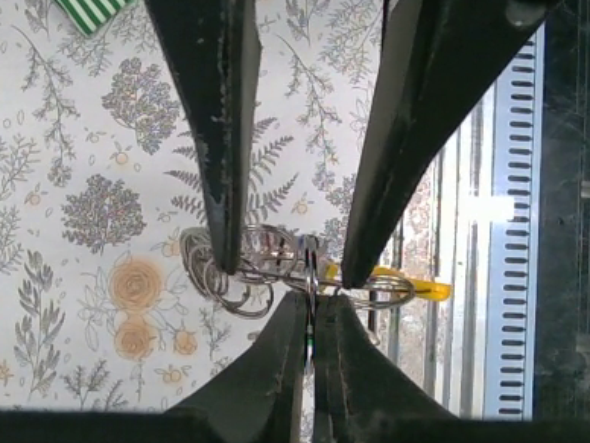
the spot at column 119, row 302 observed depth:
17.9 inches.
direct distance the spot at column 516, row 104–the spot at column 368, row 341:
16.6 inches.
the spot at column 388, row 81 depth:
4.6 inches.
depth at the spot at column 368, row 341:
4.1 inches.
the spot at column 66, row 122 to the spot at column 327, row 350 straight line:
16.4 inches.
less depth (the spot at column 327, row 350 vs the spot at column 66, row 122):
The spot at column 327, row 350.
